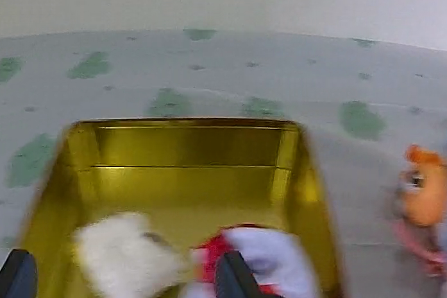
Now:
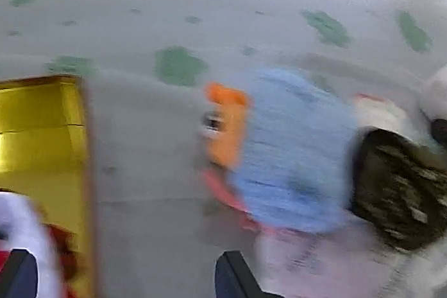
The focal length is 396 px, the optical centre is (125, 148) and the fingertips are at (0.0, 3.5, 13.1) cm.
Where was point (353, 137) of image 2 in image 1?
out of view
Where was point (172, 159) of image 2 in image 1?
[365, 208]
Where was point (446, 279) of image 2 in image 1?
out of view
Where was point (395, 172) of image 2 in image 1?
out of view
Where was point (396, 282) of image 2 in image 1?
out of view
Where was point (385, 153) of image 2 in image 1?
out of view
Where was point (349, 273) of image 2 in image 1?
out of view
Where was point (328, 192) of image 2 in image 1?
out of view
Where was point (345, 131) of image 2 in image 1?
out of view
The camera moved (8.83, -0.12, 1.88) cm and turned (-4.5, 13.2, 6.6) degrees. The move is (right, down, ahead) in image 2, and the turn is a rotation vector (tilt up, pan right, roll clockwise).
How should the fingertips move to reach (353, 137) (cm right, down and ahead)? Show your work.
Match in image 1: out of view, so can't triangulate
Depth ~ 17.5 cm
Right of the camera ~ 11.4 cm
Down from the camera ~ -0.5 cm
From the fingertips = (right, down, depth) - fingertips = (11.4, -0.5, 17.5) - (0.0, 3.5, 13.1) = (11.4, -4.0, 4.4) cm
Is that point where the fingertips would close? no
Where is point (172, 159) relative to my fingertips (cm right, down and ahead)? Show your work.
Match in image 1: (365, 208)
Lens distortion: too large to triangulate
Depth ~ 27.1 cm
Right of the camera = (x - centre x) * depth / focal length = (172 - 125) * 27.1 / 396 = 3.2 cm
Down from the camera = (y - centre y) * depth / focal length = (159 - 148) * 27.1 / 396 = 0.8 cm
From the fingertips = (right, down, depth) - fingertips = (3.2, 0.8, 27.1) - (0.0, 3.5, 13.1) = (3.2, -2.7, 14.0) cm
Is that point where the fingertips would close? no
